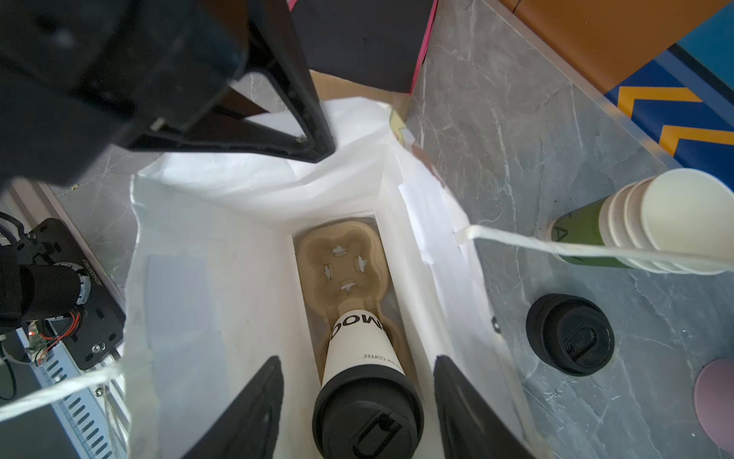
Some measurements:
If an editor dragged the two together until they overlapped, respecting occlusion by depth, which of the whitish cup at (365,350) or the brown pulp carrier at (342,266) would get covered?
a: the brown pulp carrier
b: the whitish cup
a
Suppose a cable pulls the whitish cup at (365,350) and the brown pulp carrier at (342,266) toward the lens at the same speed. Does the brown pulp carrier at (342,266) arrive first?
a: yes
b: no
b
